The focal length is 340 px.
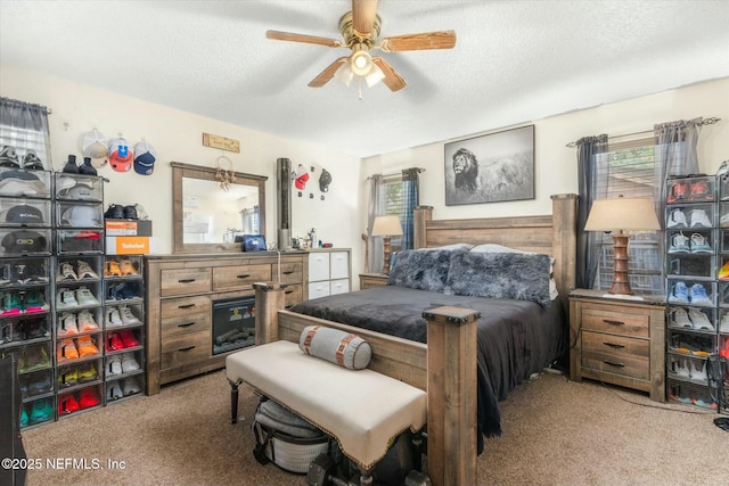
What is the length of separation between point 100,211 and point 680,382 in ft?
15.1

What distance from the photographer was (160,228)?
3234 millimetres

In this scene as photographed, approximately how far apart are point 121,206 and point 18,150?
723 mm

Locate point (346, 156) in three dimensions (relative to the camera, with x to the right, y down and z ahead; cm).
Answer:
(-26, -129, 501)

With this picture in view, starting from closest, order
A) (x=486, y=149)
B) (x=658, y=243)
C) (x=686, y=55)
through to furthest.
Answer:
(x=686, y=55) → (x=658, y=243) → (x=486, y=149)

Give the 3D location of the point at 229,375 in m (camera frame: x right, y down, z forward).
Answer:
(-0.86, 0.84, 2.13)

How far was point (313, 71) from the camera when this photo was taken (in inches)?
101

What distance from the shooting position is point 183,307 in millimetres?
2961

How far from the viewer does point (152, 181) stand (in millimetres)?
3178

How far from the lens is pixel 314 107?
3.25 meters

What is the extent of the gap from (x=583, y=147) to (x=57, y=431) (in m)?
4.69

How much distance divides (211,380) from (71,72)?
8.95 feet

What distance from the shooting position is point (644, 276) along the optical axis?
294cm

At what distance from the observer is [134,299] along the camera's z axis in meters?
2.72

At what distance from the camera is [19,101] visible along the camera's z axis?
8.13 feet

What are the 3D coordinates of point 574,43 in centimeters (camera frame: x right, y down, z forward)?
(137, -130, 218)

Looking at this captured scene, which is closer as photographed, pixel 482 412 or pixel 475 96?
pixel 482 412

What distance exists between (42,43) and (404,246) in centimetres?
373

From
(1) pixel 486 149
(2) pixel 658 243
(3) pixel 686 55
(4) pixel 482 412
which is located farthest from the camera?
(1) pixel 486 149

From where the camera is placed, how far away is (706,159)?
269 centimetres

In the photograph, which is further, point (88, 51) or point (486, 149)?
point (486, 149)

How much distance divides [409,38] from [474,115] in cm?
183
